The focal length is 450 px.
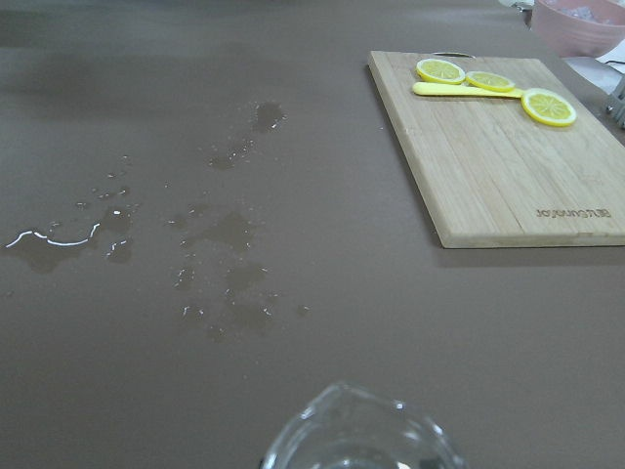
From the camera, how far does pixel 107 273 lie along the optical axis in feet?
1.034

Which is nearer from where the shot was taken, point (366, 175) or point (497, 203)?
point (497, 203)

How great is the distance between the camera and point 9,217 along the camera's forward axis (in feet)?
1.122

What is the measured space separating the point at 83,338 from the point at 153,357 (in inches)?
1.81

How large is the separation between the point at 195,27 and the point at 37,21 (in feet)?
0.659

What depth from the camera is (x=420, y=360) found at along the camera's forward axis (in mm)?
292

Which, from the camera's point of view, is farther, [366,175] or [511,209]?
[366,175]

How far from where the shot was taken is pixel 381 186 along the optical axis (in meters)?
0.414

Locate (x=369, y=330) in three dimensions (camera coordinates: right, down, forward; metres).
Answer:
(0.038, 0.066, 0.303)

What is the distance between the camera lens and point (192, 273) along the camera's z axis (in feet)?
1.059

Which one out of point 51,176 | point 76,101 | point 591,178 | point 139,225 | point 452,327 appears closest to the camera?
point 452,327

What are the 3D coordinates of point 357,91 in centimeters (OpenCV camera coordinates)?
(5.3, -16.8, 53.6)

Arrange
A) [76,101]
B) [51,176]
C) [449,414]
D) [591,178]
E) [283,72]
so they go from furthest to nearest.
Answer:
[283,72] → [76,101] → [591,178] → [51,176] → [449,414]

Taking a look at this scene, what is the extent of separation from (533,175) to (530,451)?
254 mm

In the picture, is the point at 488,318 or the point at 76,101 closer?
the point at 488,318

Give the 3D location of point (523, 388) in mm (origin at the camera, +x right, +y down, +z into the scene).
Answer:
(133, 98, 285)

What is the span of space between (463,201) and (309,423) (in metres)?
0.221

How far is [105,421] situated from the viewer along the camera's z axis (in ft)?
0.806

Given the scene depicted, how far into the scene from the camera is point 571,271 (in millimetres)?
362

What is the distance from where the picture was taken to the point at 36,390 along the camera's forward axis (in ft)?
0.831

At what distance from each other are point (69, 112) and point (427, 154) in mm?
352

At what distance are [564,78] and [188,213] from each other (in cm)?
54.0

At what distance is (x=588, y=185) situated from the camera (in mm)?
417
